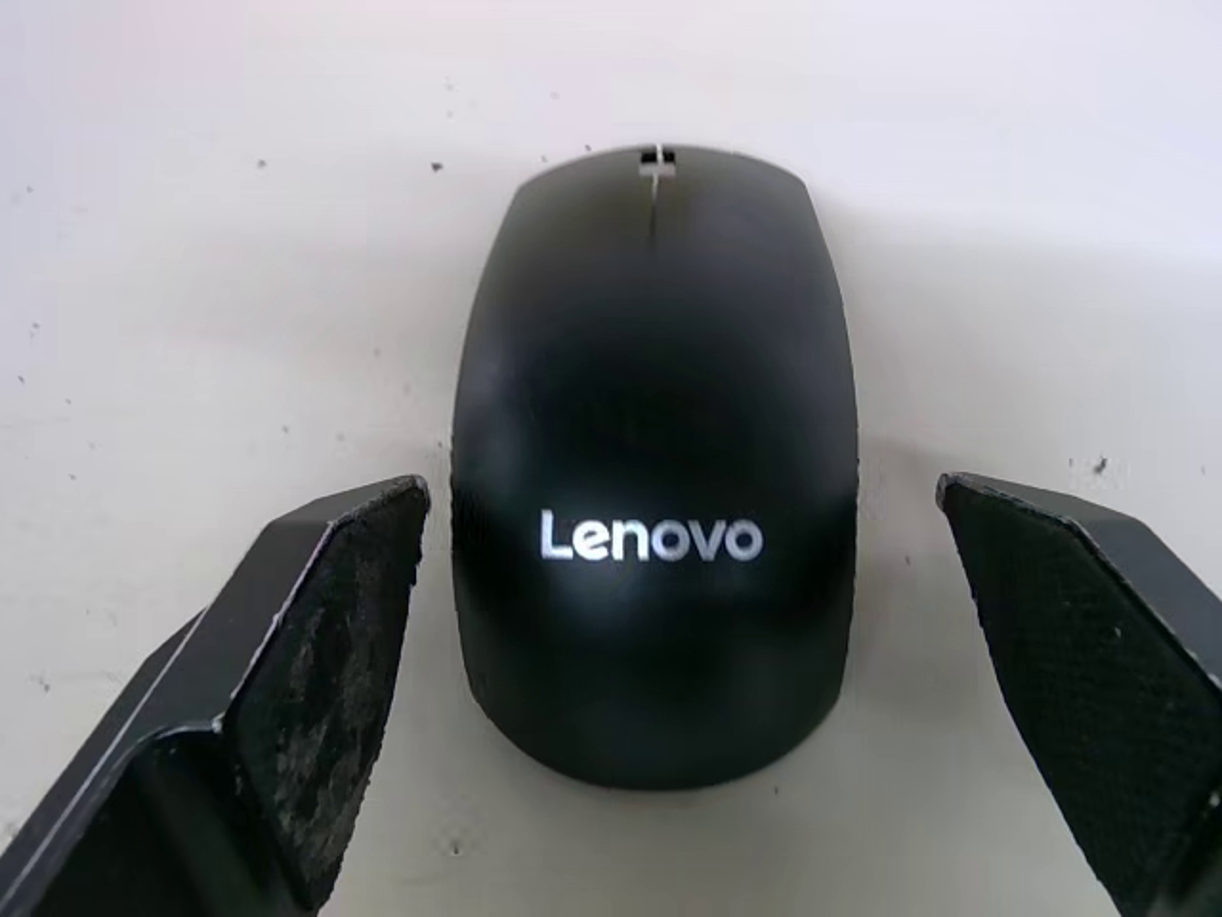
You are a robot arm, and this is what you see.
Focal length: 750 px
(1) Quick check: width of the glossy black mouse cover?
[A] 0.10 m
[B] 0.05 m
Solution: B
